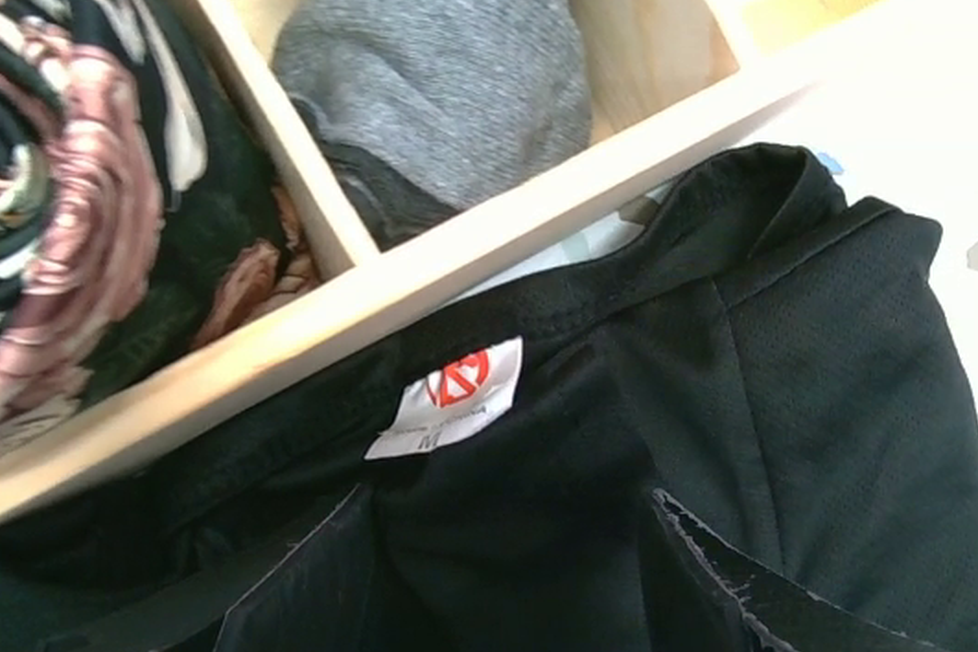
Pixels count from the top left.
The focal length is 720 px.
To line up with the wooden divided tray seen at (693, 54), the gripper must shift right.
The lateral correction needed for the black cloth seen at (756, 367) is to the right.
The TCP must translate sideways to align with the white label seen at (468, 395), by seven millimetres to the left.
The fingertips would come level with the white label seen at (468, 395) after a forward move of twelve millimetres.
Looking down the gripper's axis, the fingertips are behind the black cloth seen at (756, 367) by twenty-six millimetres.
